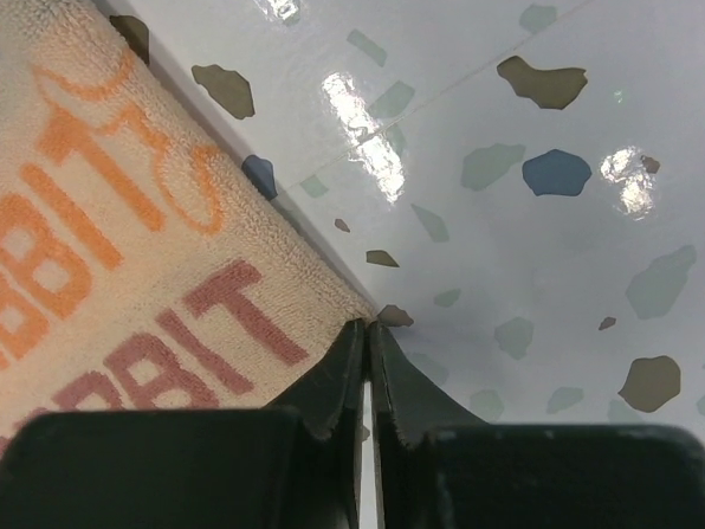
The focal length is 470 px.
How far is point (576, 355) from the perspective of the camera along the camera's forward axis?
13.4 cm

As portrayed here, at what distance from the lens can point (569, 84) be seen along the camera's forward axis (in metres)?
0.10

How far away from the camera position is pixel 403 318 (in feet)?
0.48

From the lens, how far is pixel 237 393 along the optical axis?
172 mm

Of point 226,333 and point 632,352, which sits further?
point 226,333

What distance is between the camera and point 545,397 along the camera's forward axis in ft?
0.47

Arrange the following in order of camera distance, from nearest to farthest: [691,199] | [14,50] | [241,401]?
[691,199] < [14,50] < [241,401]

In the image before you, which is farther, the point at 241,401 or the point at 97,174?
the point at 241,401

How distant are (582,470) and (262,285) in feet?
0.41

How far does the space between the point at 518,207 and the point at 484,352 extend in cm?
4.8

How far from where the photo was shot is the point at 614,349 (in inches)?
5.10

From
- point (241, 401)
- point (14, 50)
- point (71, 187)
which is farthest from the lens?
point (241, 401)

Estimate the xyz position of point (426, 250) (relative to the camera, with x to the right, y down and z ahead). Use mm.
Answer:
(21, -4, 132)

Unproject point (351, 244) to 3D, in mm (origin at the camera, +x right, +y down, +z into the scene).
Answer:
(0, -6, 138)

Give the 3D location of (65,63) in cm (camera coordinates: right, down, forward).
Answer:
(-7.4, -5.2, 12.3)

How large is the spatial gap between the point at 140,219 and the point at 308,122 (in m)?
0.06

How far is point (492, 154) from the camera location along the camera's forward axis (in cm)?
11.5

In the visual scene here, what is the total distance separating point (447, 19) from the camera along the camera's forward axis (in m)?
0.10

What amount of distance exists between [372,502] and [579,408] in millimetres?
89

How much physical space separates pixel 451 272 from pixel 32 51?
0.13m

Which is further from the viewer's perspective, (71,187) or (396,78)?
(71,187)

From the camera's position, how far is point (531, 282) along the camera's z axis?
12.7cm

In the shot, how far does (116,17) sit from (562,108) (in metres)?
0.12
